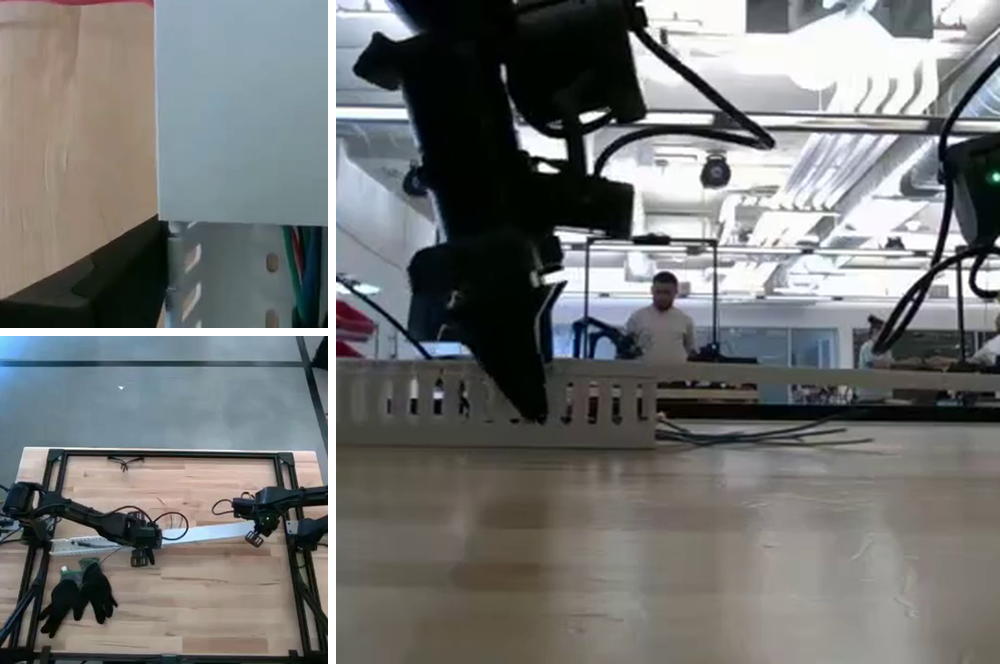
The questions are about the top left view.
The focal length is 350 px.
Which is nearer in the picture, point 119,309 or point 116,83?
point 119,309

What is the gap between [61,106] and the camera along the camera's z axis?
0.501 feet

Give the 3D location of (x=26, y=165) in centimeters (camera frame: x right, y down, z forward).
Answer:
(-5.7, 0.1, 16.1)

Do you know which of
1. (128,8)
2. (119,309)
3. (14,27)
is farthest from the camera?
(14,27)

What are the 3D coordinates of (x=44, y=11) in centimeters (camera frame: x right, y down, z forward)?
(-4.7, -6.2, 15.3)

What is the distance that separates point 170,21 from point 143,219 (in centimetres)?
8.0

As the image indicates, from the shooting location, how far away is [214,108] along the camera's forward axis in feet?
0.271

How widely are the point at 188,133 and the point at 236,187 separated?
1.7cm

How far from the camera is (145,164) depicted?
0.140m

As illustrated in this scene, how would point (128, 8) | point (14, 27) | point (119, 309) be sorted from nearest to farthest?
point (119, 309)
point (128, 8)
point (14, 27)

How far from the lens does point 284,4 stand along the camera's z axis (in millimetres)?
76

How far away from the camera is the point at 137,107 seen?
140 mm

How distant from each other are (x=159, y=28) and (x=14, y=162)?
105 millimetres

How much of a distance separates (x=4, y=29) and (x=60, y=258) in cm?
10.0

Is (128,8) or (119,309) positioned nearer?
(119,309)

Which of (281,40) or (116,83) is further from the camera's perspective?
(116,83)

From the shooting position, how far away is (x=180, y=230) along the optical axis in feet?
0.309

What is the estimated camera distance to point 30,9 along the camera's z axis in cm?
15.5

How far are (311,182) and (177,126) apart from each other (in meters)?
0.034

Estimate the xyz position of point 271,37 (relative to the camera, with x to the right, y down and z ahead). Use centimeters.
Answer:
(2.5, -2.9, 7.8)

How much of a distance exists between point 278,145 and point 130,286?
0.148ft

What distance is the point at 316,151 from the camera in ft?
0.247

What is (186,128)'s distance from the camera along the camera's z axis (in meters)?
0.085
